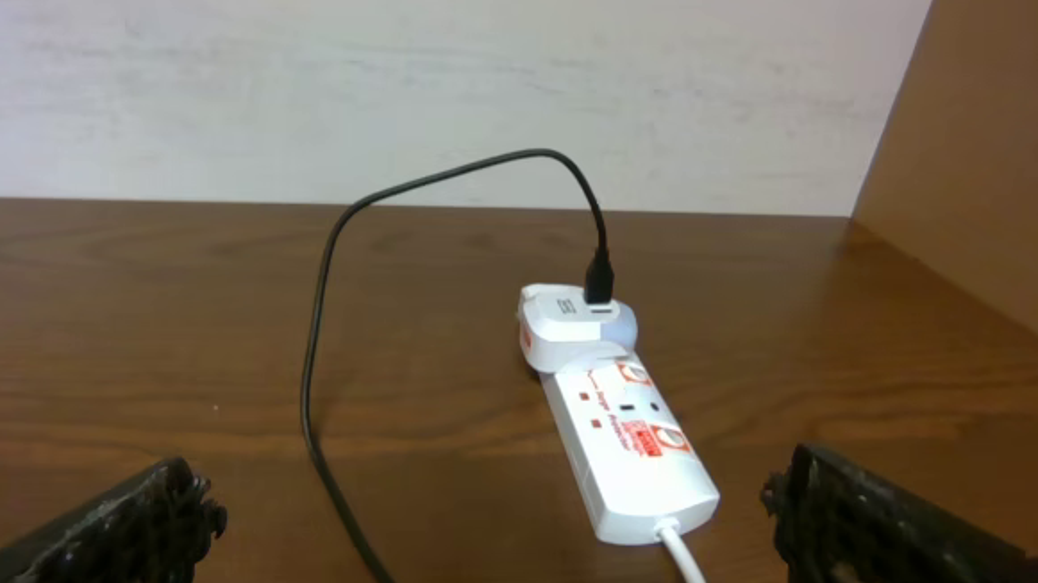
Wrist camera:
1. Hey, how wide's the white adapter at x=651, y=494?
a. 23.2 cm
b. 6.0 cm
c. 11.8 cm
b
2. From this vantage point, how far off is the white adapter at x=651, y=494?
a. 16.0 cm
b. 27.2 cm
b
